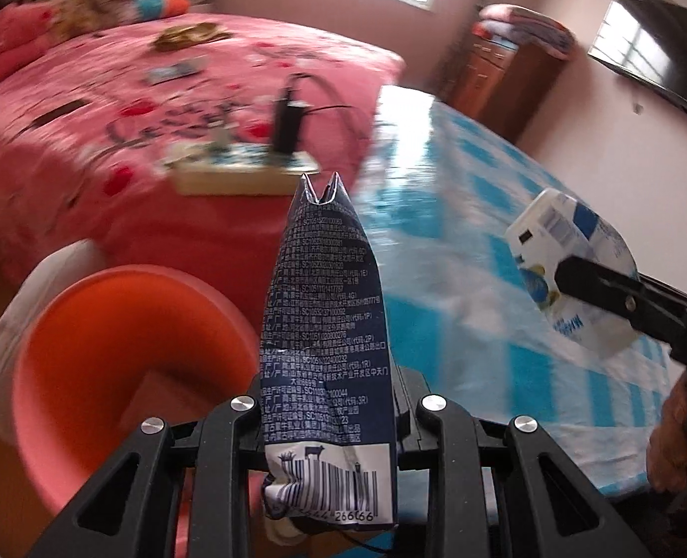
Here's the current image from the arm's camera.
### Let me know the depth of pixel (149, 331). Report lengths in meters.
Approximately 0.240 m.

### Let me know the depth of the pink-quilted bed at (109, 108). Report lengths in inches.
About 15.4 in from the camera.

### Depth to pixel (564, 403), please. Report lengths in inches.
About 6.6 in.

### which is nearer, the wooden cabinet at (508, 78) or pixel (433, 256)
That would be pixel (433, 256).

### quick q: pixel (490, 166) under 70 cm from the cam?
yes

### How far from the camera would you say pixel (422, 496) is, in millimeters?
It's 108 mm away.

